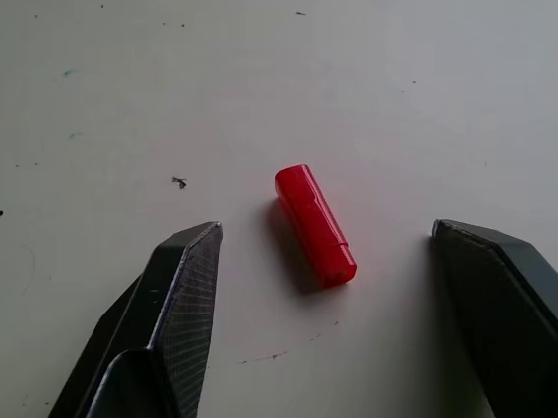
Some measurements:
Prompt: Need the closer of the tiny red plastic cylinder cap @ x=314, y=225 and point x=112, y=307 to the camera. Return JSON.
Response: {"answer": "point x=112, y=307"}

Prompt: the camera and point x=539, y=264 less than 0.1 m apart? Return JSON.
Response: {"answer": true}

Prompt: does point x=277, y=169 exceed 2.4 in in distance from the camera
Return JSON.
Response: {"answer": true}

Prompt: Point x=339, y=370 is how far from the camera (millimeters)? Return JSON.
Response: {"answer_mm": 88}

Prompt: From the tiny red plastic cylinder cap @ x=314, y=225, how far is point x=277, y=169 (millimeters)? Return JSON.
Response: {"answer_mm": 28}

